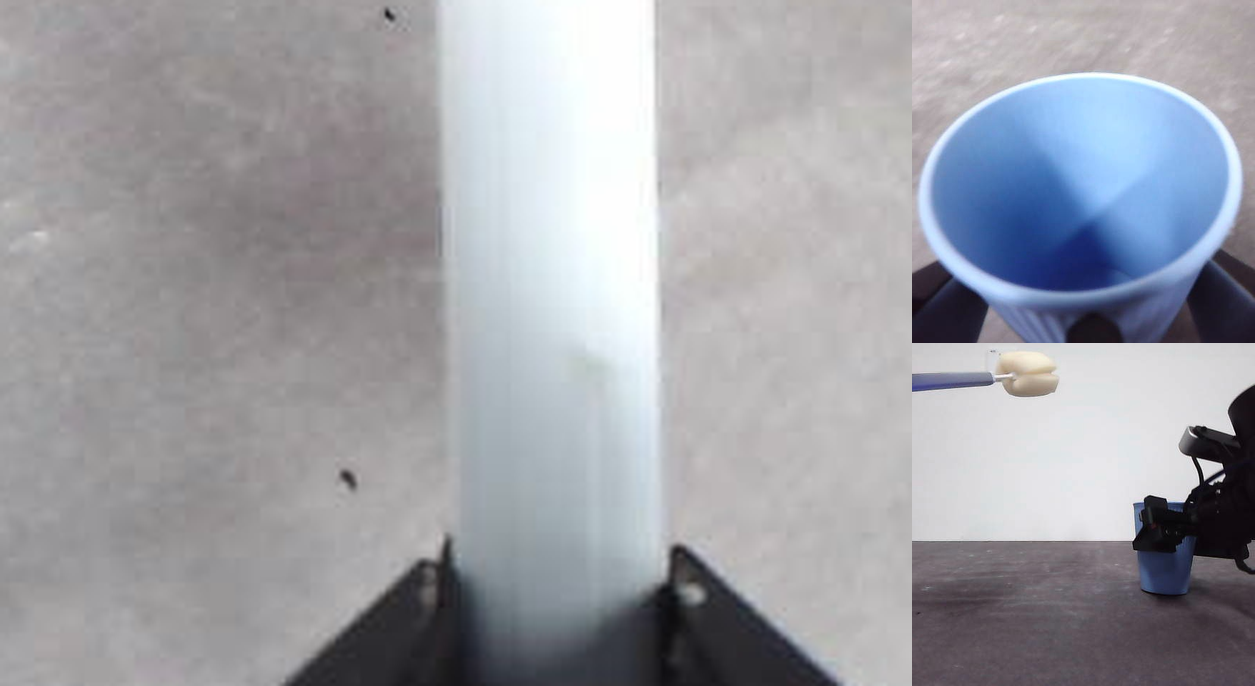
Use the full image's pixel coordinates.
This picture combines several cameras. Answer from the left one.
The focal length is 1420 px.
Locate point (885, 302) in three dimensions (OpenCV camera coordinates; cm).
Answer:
(10.7, -1.0, 34.7)

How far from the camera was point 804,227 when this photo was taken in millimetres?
353

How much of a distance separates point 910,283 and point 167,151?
0.189 m

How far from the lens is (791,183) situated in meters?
0.356

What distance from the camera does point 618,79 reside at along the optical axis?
0.372ft

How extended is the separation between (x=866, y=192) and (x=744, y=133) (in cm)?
3.5

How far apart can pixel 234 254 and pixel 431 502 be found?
0.078m

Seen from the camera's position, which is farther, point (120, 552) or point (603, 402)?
point (120, 552)

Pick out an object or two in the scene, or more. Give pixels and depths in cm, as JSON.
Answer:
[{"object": "handle", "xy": [543, 123], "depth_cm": 11.3}]

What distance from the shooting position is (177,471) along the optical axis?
338 millimetres

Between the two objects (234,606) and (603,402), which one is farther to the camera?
(234,606)

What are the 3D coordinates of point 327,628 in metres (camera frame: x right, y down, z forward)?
(-0.029, 0.065, 0.328)

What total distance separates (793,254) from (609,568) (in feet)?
0.819

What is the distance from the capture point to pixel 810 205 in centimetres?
35.5

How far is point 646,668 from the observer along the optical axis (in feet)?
0.388

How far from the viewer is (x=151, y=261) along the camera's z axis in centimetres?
35.3

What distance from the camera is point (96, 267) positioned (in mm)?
352

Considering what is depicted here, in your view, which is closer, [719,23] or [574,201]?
[574,201]
